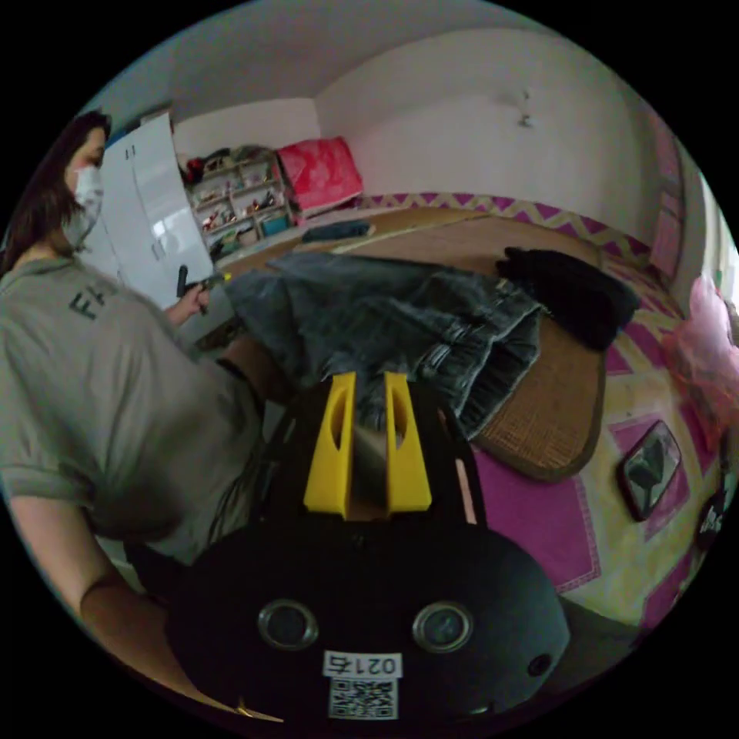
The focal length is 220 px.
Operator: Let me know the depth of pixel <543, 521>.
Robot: 0.158m
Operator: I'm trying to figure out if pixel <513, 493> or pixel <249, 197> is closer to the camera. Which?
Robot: pixel <513, 493>
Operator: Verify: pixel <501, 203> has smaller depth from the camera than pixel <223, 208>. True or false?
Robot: true
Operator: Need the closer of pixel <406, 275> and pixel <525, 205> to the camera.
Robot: pixel <406, 275>
